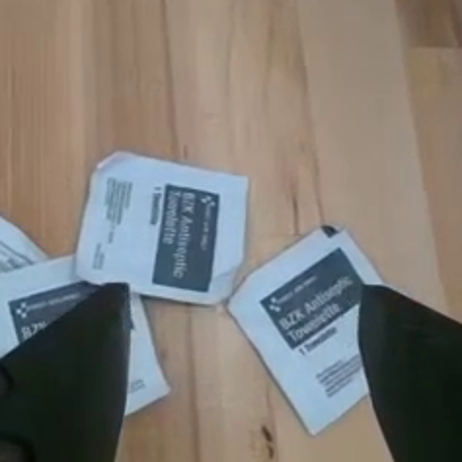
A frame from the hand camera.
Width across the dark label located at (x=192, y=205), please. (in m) Somewhere near 0.019 m.
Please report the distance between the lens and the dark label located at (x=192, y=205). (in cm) About 22.7 cm.
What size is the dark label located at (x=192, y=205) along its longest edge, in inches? close to 1.4 in
